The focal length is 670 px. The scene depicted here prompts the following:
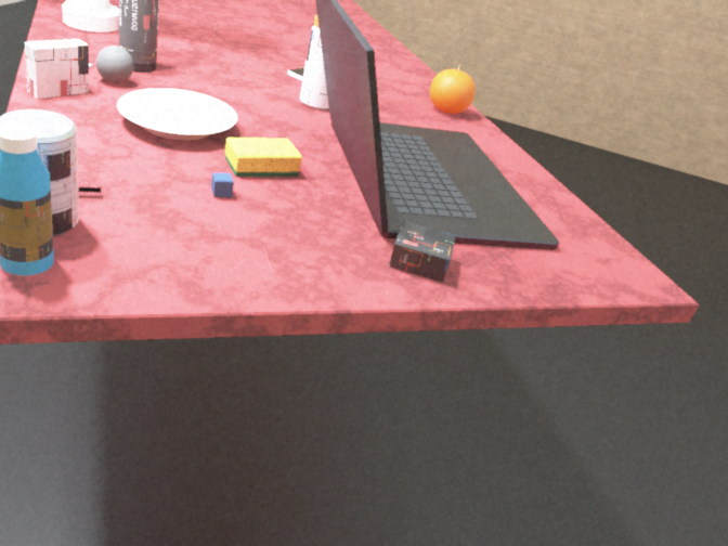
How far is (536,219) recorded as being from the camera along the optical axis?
3.013 feet

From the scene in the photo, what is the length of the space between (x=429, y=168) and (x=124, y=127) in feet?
1.440

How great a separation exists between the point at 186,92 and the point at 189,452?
86.5 centimetres

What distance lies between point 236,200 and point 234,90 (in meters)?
0.393

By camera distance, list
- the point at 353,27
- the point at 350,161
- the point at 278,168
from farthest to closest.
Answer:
1. the point at 350,161
2. the point at 278,168
3. the point at 353,27

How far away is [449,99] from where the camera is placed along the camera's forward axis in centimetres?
121.3

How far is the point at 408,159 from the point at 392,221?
20.4cm

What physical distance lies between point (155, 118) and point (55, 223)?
344mm

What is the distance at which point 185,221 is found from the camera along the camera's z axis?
0.746m

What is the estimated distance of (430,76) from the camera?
1.443 m

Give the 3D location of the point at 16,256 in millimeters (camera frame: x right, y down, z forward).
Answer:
(-316, -15, 594)

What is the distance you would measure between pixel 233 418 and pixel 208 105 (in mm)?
882

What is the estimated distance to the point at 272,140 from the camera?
2.986ft

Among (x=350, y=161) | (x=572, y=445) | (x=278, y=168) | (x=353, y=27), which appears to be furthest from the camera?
(x=572, y=445)

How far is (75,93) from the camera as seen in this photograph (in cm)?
97.4

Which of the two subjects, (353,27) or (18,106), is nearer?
(353,27)

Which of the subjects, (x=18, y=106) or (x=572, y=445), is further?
(x=572, y=445)

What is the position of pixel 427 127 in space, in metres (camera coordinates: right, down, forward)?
(0.110, -0.254, 1.171)

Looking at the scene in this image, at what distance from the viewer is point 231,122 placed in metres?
0.953

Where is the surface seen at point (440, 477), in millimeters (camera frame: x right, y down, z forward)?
(184, 494, 1627)

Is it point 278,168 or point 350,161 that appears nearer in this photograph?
point 278,168

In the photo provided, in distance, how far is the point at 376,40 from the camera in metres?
1.607

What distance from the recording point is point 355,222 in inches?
32.61
